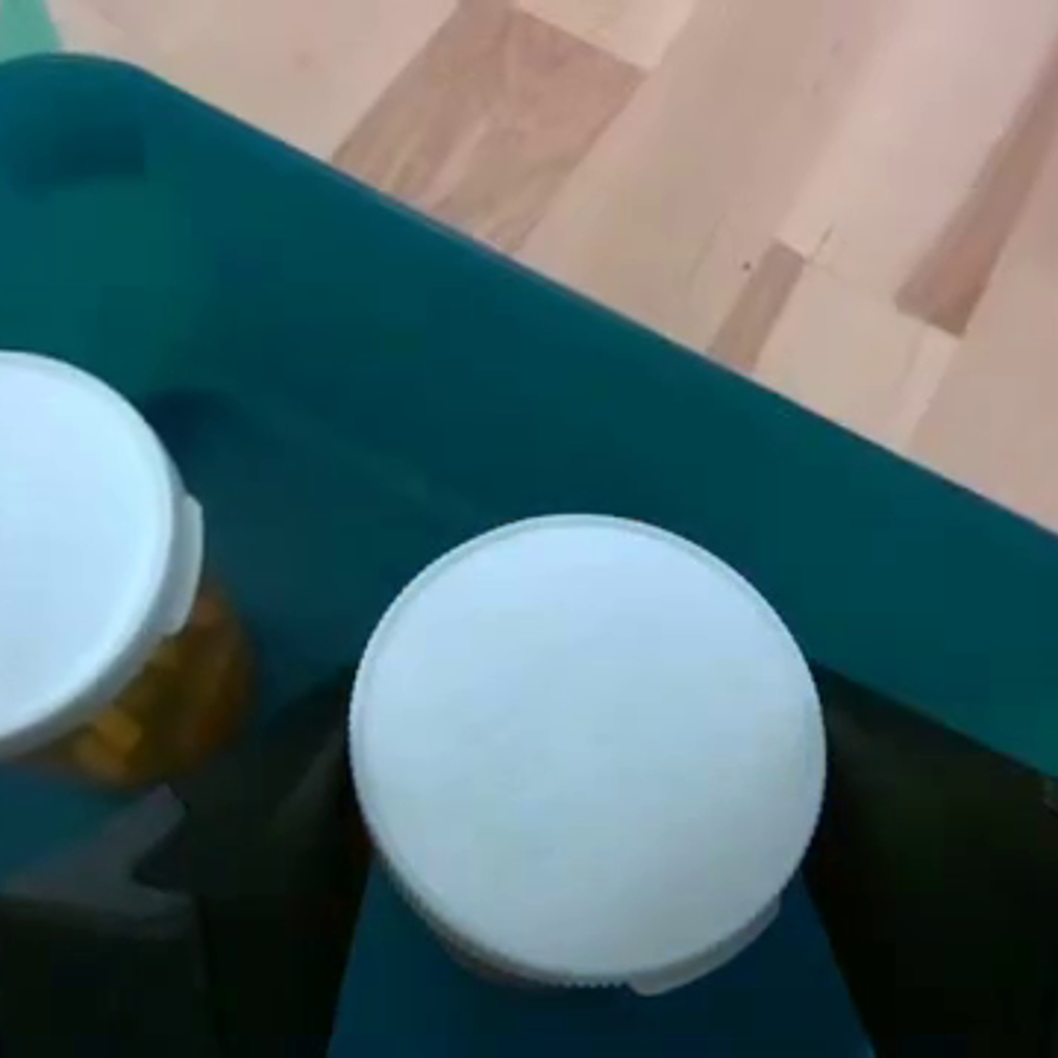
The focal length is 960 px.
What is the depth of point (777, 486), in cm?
13.4
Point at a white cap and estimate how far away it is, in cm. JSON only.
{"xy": [586, 733], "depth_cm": 9.2}
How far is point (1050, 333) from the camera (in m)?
0.205
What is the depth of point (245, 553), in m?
0.176
